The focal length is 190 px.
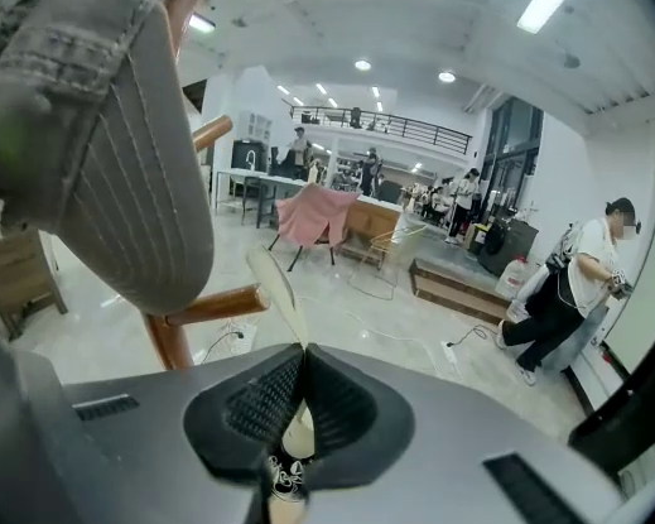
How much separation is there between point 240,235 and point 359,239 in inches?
67.83

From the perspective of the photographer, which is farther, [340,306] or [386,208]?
[386,208]

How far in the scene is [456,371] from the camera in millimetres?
1285

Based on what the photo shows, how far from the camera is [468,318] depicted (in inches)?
76.75

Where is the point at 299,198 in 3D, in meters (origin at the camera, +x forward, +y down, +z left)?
(1.663, -0.570, 0.244)

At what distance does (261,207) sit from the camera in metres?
2.970

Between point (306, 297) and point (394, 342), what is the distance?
0.848m

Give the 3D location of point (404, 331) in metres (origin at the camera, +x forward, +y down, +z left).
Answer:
(1.610, 0.607, -0.679)

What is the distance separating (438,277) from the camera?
2393 mm

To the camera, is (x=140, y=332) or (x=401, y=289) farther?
(x=401, y=289)

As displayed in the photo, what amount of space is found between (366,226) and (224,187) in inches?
115.66

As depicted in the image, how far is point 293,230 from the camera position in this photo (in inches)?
74.96

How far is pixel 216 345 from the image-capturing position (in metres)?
1.045

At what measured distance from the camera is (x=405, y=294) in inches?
84.03

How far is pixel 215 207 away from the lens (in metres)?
3.340

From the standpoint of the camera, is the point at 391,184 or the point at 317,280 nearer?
the point at 317,280

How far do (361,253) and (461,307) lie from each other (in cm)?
142.4
